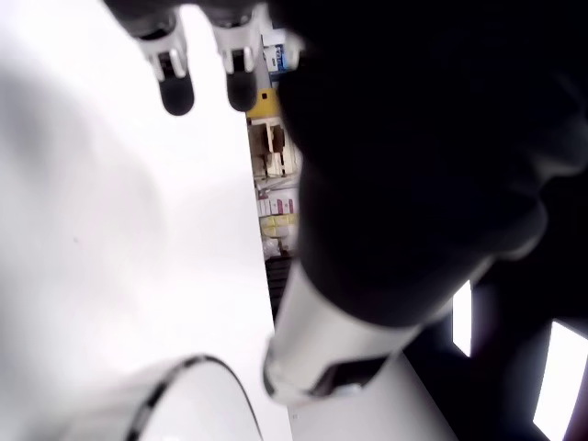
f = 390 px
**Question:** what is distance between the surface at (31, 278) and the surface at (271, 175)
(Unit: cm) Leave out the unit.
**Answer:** 285.6

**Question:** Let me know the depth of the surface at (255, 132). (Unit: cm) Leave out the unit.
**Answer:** 284.3

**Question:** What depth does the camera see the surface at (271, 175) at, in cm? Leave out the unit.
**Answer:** 289.7

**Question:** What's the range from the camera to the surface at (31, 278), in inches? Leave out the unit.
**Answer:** 2.6

